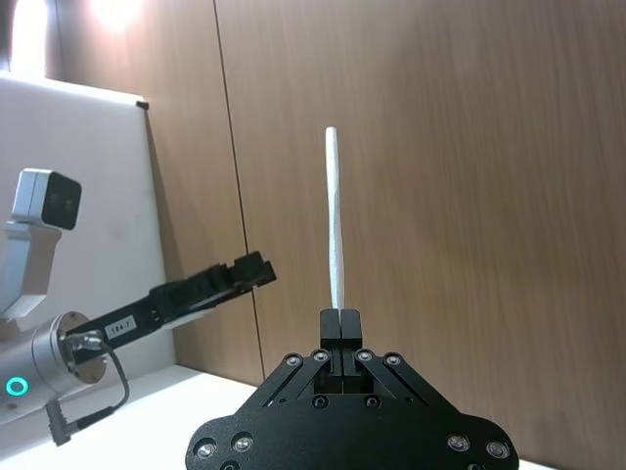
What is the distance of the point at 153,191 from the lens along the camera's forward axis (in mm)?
970

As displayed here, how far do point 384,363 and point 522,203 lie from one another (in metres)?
0.324

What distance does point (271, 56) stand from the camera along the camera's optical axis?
0.632 meters

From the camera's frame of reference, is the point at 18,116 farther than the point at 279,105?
Yes

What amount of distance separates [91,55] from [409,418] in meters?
1.427

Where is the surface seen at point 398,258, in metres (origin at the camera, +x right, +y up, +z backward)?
(0.110, -0.030, -0.504)

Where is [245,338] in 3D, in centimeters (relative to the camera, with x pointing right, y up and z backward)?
(-13.7, -20.6, -76.5)

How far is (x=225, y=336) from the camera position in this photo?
0.818m

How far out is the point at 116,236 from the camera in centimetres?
89.6

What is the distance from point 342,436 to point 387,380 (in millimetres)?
38

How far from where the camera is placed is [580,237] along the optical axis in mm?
361

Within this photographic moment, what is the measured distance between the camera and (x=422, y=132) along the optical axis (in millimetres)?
463

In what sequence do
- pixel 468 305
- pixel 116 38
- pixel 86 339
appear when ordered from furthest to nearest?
pixel 116 38
pixel 468 305
pixel 86 339

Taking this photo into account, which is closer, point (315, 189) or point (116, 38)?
point (315, 189)

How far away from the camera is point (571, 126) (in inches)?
14.04

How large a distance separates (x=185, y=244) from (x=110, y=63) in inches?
24.41

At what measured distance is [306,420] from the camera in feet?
0.355
